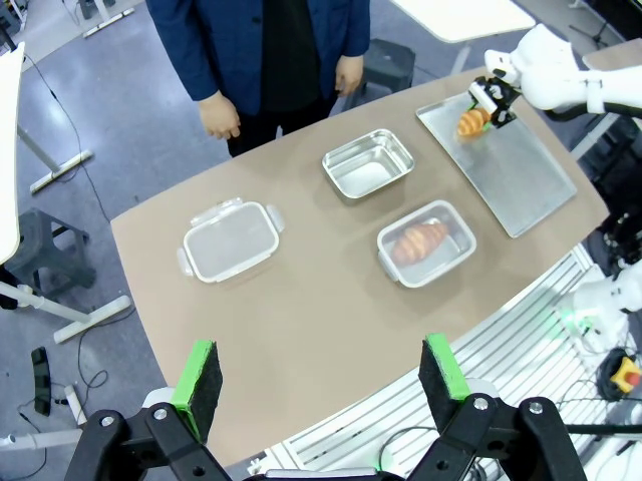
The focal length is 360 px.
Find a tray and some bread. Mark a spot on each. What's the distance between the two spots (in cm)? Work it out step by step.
Tray: at (509, 165), depth ≈ 84.6 cm
Bread: at (419, 241), depth ≈ 72.0 cm
Difference in the image plane ≈ 35.1 cm
Depth difference = 84.6 − 72.0 = 12.6 cm
Total distance = √(difference in the image plane² + depth difference²) = √(35.1² + 12.6²) = 37.3 cm
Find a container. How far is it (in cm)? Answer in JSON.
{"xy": [457, 246], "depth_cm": 75.1}
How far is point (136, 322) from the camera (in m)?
1.548
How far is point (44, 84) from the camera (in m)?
2.088
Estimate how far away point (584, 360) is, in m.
0.802
